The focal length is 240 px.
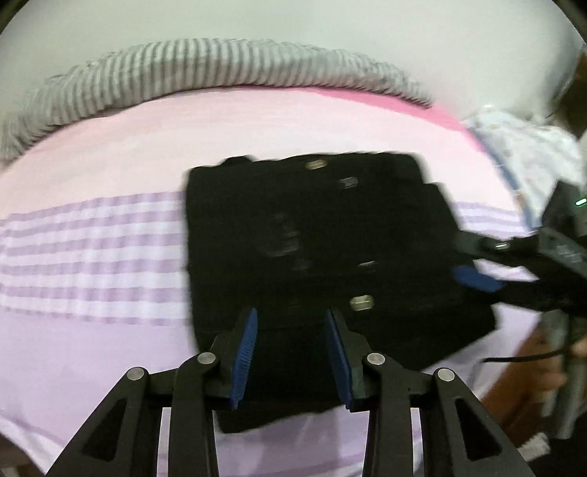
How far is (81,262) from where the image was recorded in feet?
0.539

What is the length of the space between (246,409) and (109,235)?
0.197 m

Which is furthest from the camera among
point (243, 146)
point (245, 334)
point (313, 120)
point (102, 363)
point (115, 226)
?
point (313, 120)

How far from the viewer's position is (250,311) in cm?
10.8

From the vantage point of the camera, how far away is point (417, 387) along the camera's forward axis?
0.062 meters

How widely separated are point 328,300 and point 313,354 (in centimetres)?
3.8

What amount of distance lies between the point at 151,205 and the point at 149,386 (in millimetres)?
197

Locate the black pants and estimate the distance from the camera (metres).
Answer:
(327, 267), 0.169 metres

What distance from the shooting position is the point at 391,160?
0.196m

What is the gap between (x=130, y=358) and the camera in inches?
5.41

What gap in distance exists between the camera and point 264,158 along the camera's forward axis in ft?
0.876

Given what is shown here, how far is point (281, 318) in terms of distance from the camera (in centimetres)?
15.2

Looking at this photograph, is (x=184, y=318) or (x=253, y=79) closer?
(x=184, y=318)

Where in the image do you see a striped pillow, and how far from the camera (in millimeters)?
(210, 67), 294 millimeters

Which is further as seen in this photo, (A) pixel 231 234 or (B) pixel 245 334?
(A) pixel 231 234

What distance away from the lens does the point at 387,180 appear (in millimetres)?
193

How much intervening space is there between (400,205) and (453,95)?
0.751 metres

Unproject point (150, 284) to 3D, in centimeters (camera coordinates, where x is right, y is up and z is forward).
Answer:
(-11.8, -3.7, 17.2)

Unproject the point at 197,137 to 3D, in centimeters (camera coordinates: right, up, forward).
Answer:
(-12.1, 13.1, 27.2)
